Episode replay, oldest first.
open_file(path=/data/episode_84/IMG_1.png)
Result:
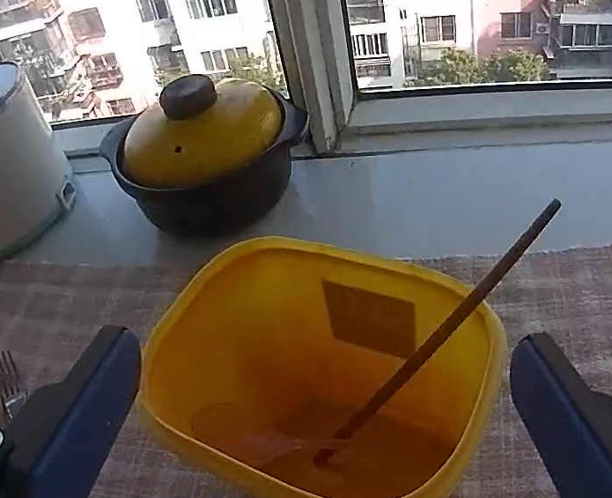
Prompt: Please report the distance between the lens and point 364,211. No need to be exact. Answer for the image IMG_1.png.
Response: 48 cm

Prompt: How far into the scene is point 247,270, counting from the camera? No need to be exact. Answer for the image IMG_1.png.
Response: 27 cm

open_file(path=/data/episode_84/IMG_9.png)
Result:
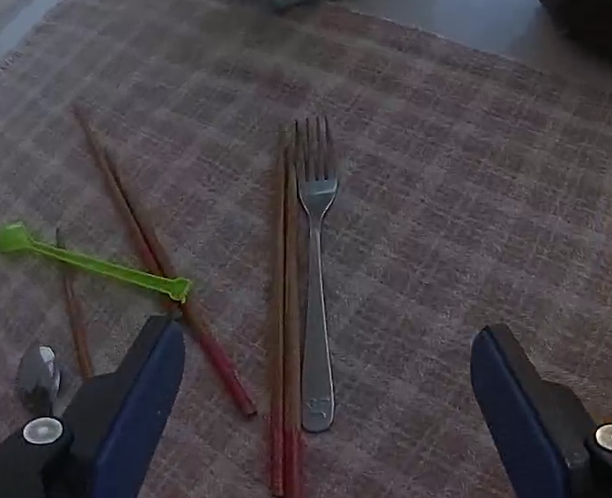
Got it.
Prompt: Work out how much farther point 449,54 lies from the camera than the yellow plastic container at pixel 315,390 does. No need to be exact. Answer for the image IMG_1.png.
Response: 18 cm

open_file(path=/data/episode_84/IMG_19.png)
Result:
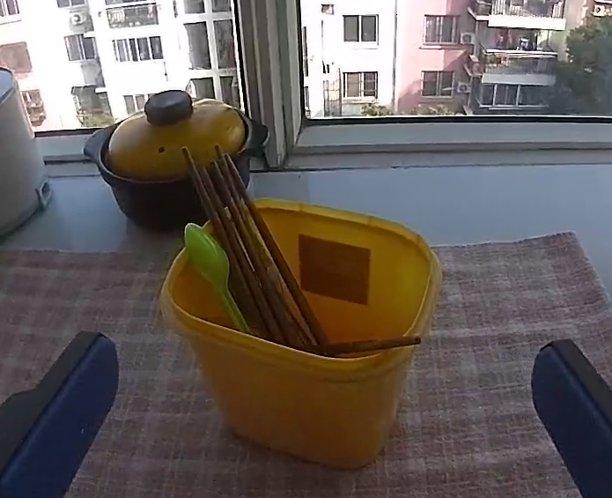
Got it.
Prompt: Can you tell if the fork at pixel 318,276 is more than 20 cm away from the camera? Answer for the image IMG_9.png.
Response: yes

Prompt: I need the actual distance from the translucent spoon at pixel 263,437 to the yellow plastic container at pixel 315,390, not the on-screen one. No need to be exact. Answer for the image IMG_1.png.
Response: 5 cm

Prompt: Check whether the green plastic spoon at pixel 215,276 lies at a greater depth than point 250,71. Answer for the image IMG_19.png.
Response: no

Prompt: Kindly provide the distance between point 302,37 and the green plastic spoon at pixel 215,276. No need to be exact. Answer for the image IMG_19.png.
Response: 37 cm

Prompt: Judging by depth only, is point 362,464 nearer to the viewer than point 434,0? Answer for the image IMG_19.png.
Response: yes

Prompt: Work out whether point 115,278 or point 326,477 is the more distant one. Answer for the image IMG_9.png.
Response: point 115,278

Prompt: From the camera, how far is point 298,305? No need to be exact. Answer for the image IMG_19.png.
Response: 35 cm

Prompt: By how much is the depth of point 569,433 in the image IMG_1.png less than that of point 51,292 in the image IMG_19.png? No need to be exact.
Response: 40 cm

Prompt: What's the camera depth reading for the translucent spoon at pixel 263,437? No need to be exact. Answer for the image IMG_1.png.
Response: 33 cm

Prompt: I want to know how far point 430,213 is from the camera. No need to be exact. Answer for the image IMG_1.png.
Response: 46 cm

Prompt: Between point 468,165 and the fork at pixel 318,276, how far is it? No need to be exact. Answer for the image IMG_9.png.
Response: 11 cm

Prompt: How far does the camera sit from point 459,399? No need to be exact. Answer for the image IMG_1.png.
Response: 27 cm

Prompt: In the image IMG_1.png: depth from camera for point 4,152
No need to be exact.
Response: 46 cm

